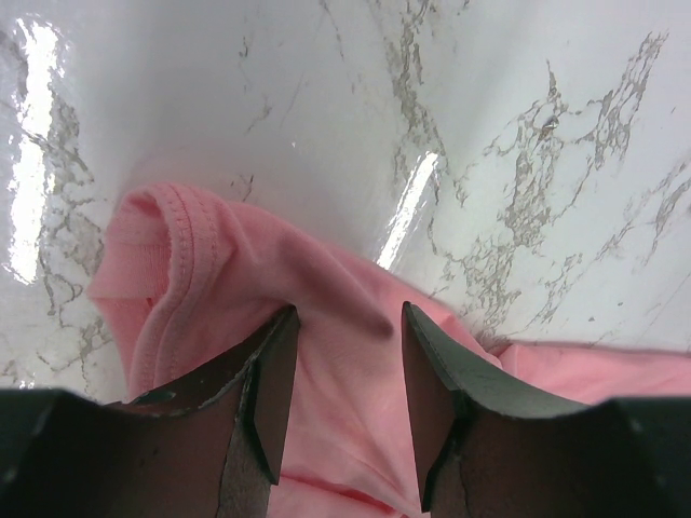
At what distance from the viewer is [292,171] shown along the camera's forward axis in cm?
12.7

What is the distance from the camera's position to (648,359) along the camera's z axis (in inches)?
11.44

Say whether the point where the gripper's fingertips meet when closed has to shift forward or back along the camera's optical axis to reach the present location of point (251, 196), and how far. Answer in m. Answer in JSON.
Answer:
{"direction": "back", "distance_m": 0.024}

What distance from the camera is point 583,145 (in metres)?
0.170

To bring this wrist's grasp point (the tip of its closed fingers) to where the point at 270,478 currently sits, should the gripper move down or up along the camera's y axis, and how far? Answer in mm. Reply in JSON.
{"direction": "down", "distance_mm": 33}

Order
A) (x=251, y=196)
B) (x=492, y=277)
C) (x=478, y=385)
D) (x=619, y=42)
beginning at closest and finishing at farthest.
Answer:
(x=478, y=385) < (x=251, y=196) < (x=619, y=42) < (x=492, y=277)

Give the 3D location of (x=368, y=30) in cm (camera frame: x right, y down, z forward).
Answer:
(0.5, -6.3, 11.5)

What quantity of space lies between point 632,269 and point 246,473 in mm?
237

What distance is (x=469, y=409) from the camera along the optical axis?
0.212ft

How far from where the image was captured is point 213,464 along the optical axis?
6.1cm

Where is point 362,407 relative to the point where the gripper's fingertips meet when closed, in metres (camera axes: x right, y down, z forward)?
(0.006, 0.041, 0.023)

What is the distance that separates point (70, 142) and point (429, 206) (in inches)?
4.33

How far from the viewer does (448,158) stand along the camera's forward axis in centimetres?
14.7

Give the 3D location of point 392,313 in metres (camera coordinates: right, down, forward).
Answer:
(0.016, 0.020, 0.163)

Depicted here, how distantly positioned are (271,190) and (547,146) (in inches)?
4.26

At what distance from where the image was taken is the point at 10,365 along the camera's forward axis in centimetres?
12.2

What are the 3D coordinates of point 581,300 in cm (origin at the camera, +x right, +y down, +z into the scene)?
(12.5, 2.2, 22.9)

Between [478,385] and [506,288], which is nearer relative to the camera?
[478,385]

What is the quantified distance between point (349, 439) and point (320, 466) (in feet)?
0.064

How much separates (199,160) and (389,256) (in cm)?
7.5

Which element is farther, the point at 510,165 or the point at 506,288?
the point at 506,288

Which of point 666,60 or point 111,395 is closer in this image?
point 111,395

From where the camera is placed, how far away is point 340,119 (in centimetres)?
12.5

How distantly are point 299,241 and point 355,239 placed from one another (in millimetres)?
25

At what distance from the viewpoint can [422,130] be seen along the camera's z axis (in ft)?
0.449

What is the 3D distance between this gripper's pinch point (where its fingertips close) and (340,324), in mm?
5

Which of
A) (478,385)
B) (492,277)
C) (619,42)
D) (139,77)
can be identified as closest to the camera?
(478,385)
